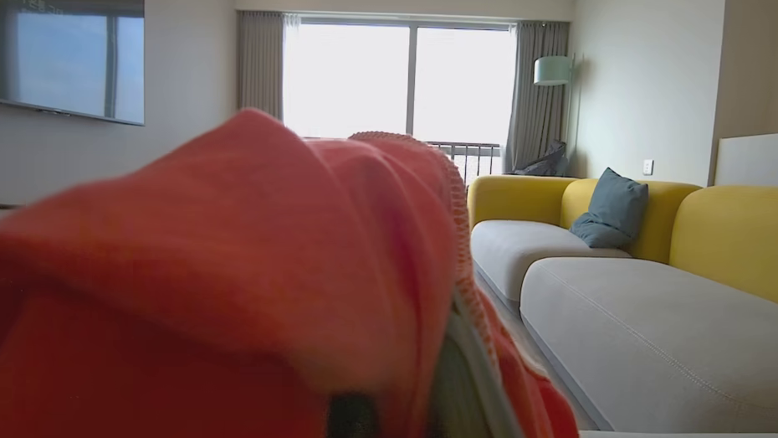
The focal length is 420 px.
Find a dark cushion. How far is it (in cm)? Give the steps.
Position in the image: (606, 226)
Opposite edges: (594, 247), (634, 181)
Apparent size = √((634 − 594)² + (247 − 181)²) = 77 px
Actual size ≈ 31.4 cm
Depth = focal length × actual size / apparent size = 420 × 31.4 / 77 = 171.3 cm
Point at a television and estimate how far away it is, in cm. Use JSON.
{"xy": [16, 21], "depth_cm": 148.0}
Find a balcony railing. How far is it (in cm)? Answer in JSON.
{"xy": [477, 157], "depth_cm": 365.2}
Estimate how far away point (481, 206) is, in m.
2.699
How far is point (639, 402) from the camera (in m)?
0.818
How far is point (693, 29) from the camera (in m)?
1.954
